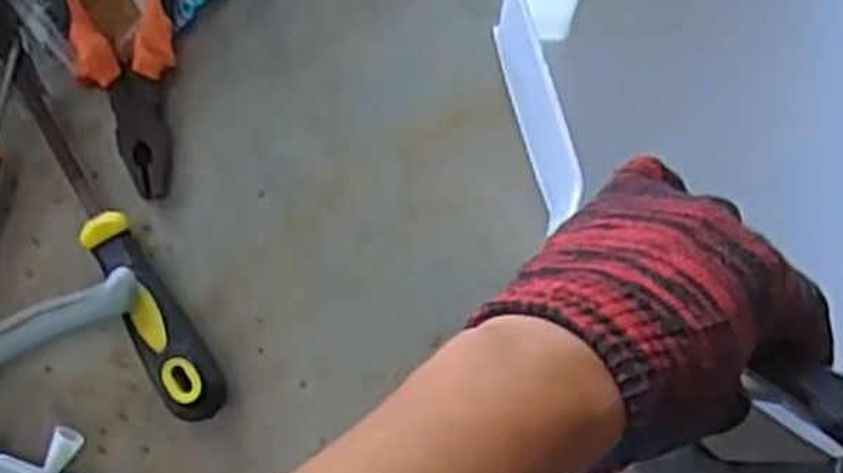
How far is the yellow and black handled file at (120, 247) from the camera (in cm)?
53.0
